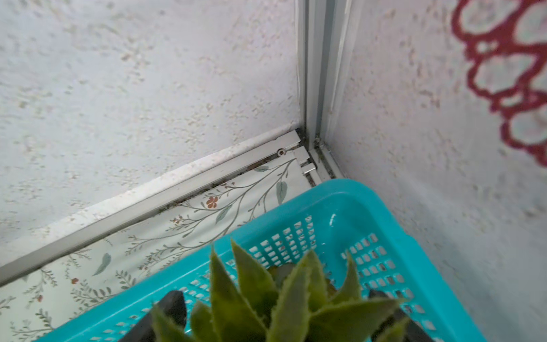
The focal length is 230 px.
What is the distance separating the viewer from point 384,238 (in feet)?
0.560

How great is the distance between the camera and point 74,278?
0.290 meters

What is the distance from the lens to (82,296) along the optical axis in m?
0.280

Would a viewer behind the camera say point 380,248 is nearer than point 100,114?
Yes

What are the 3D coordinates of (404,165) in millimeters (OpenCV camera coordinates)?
(122, -5, 210)

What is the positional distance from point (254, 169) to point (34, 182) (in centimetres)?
24.9

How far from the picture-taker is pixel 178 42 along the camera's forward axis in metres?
0.200

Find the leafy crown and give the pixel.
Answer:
(281,321)

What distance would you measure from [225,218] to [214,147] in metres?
0.098

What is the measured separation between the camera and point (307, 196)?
0.620 feet

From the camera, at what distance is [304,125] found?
340mm

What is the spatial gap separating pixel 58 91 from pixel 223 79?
14.0 cm

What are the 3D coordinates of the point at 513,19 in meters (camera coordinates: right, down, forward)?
(0.107, -0.063, 0.100)

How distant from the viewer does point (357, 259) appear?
220 millimetres

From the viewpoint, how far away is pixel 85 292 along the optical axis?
11.09 inches

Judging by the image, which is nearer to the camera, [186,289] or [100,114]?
[186,289]

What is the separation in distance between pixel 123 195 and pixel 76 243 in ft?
0.265

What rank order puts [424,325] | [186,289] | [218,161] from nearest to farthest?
[424,325] → [186,289] → [218,161]
